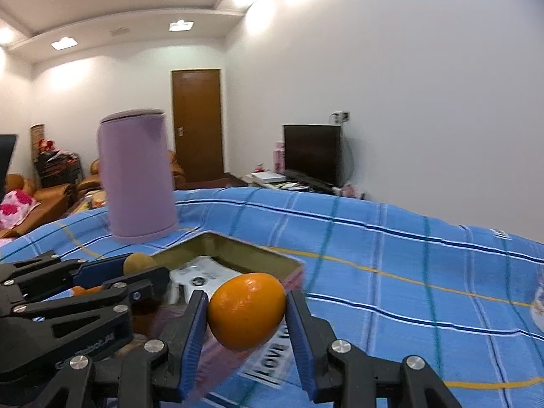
the orange at pixel <247, 308> - width - 39 millimeters
point-to-point distance the orange at pixel <247, 308>–the blue checked cloth at pixel <400, 283> - 261 millimeters
the tall lilac tumbler camera range - 390 millimeters
